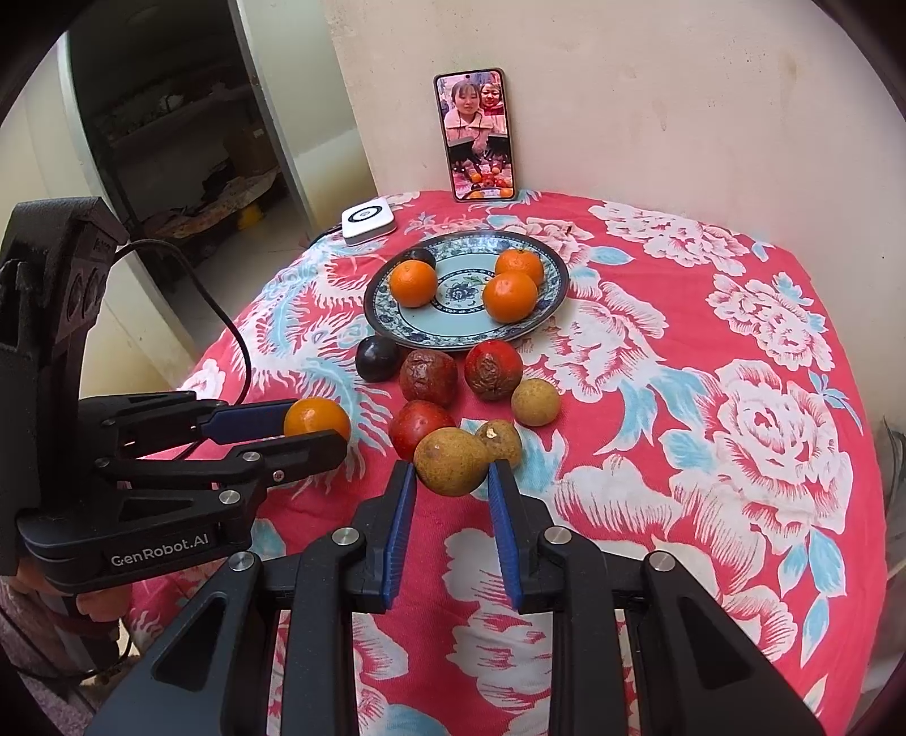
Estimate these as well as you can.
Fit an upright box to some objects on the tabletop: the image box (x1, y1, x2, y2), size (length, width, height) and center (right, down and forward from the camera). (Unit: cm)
1. red fruit: [464, 340, 523, 401], [2.9, 2.3, 2.8], [2.1, 0.5, 18.0] cm

